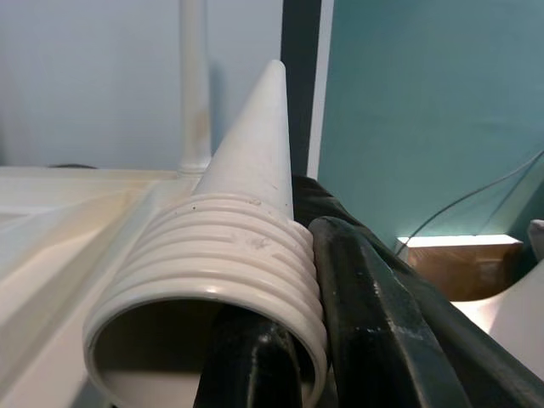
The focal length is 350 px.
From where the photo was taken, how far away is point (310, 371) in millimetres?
65

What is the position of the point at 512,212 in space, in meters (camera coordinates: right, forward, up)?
(0.652, 0.925, -0.037)

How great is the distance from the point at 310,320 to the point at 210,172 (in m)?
0.067

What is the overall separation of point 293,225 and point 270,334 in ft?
0.100

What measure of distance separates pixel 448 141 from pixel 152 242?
2.942 ft

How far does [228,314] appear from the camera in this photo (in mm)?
59

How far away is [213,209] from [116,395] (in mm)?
41

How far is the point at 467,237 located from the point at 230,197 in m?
0.979

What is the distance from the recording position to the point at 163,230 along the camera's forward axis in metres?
0.068

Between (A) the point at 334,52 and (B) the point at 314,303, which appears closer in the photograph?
(B) the point at 314,303

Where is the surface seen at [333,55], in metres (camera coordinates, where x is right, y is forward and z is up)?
(0.128, 0.721, 0.304)

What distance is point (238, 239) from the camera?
0.065 meters

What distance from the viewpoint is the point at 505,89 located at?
32.33 inches

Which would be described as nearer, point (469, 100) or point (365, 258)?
point (365, 258)

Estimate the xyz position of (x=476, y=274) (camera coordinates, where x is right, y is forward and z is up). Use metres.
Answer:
(0.530, 0.887, -0.195)

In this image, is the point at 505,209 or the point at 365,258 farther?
the point at 505,209

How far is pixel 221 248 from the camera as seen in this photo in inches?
2.42

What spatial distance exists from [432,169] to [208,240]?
87.8 cm

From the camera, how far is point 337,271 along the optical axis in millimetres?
66

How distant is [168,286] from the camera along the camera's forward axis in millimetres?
56

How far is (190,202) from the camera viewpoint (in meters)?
0.075
